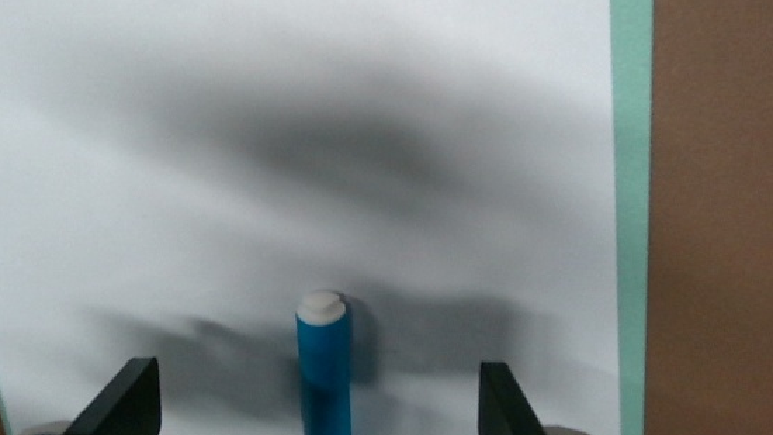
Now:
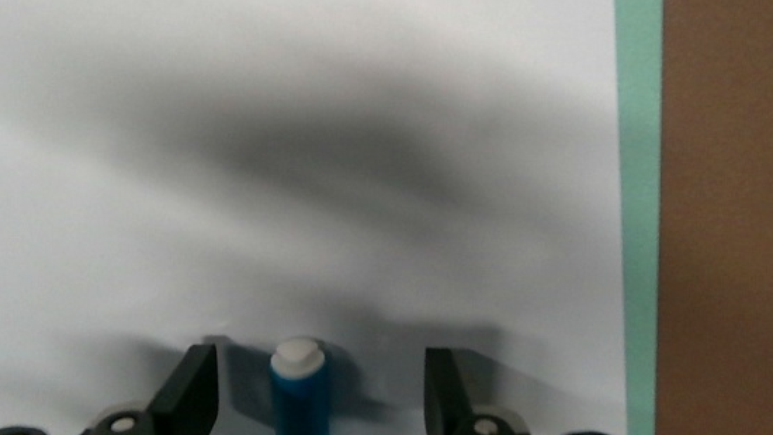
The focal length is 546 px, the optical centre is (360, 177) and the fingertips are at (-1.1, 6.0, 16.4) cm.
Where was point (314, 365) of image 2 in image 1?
[336, 314]
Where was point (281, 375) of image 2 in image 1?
[307, 321]
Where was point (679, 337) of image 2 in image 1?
[668, 319]
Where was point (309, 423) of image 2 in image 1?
[331, 369]
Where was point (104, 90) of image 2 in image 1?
[124, 82]
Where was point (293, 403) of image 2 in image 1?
[316, 349]
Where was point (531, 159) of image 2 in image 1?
[527, 155]
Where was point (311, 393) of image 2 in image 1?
[333, 340]
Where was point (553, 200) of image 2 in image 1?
[548, 193]
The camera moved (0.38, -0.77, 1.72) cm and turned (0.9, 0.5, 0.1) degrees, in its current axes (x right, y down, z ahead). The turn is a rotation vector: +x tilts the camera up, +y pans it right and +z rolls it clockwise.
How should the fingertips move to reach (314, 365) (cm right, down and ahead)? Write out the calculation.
Match in image 1: (336, 314)
Lens distortion: small
With the camera's turn undone = (336, 314) rotated by (-0.9, -0.5, -0.1) degrees = (331, 323)
Shift in y = 323 - 365 = -42 px
Pixels from centre = 323 - 177 = 146 px
Depth = (focal length * move down - pixels from centre * move ahead) / shift = (546 * (-0.77) - 146 * 1.72) / (-42) = (-420.42 - 251.12) / (-42) = -671.54 / (-42) = 16.0 cm
Right of the camera = (x - centre x) * depth / focal length = (314 - 360) * 16.0 / 546 = -1.3 cm
Down from the camera = (y - centre y) * depth / focal length = (365 - 177) * 16.0 / 546 = 5.5 cm
Offset = (right, down, depth) - fingertips = (-1.3, 5.5, 16.0) - (-1.1, 6.0, 16.4) = (-0.2, -0.5, -0.4) cm
Between the fingers? yes
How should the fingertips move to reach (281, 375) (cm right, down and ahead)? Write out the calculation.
Match in image 1: (307, 321)
Lens distortion: small
With the camera's turn undone = (307, 321) rotated by (-0.9, -0.5, -0.1) degrees = (302, 330)
Shift in y = 330 - 375 = -45 px
Pixels from centre = 330 - 177 = 153 px
Depth = (focal length * move down - pixels from centre * move ahead) / shift = (546 * (-0.77) - 153 * 1.72) / (-45) = (-420.42 - 263.16) / (-45) = -683.58 / (-45) = 15.2 cm
Right of the camera = (x - centre x) * depth / focal length = (281 - 360) * 15.2 / 546 = -2.2 cm
Down from the camera = (y - centre y) * depth / focal length = (375 - 177) * 15.2 / 546 = 5.5 cm
Offset = (right, down, depth) - fingertips = (-2.2, 5.5, 15.2) - (-1.1, 6.0, 16.4) = (-1.1, -0.5, -1.2) cm
Between the fingers? yes
